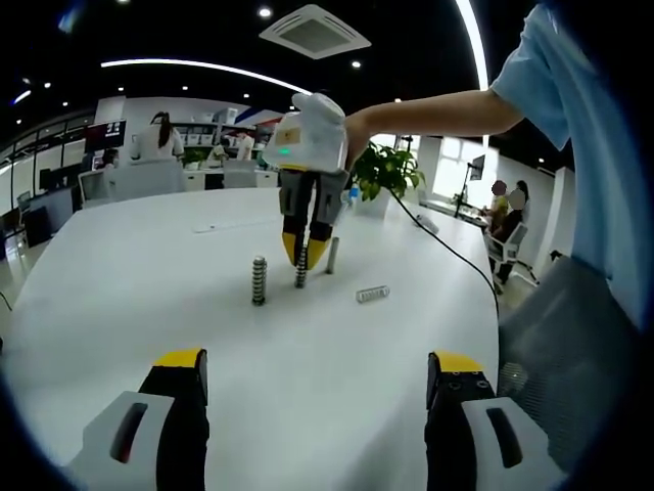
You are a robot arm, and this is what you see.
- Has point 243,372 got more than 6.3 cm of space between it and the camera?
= Yes.
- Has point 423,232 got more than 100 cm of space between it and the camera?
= No.
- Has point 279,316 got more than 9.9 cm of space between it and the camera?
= Yes.
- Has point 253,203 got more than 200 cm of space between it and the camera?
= No.
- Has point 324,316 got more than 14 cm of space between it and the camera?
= Yes.
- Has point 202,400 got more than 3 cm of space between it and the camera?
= Yes.
